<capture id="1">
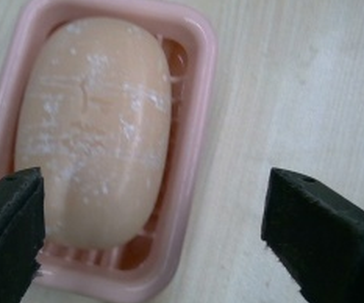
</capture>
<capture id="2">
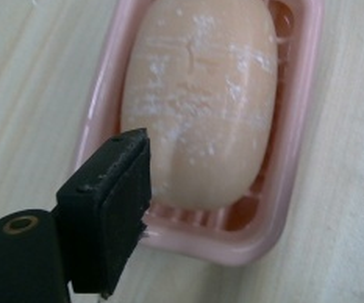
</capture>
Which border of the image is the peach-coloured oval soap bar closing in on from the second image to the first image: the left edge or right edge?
left edge

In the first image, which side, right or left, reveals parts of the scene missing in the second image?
right

